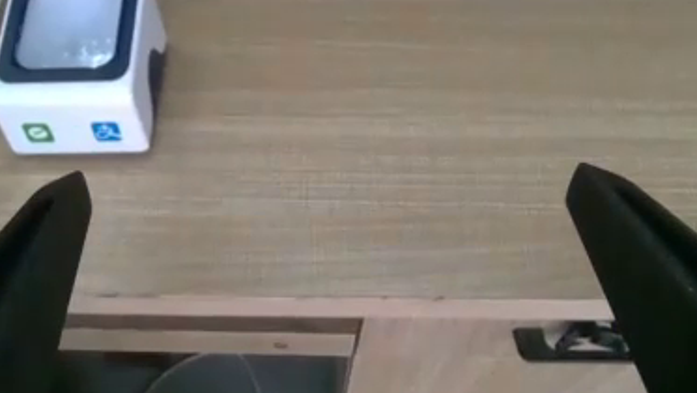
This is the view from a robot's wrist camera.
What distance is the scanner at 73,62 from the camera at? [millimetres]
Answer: ~338mm
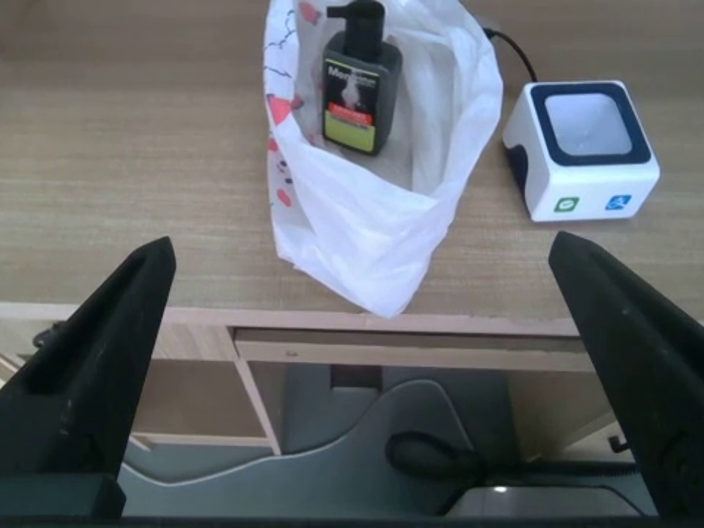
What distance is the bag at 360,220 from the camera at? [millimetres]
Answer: ~278mm
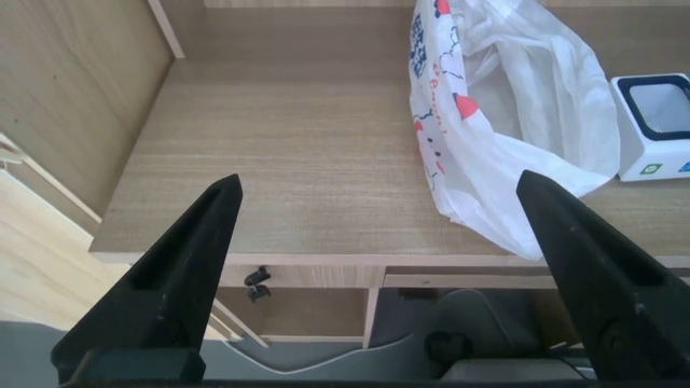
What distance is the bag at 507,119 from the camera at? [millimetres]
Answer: ~430mm
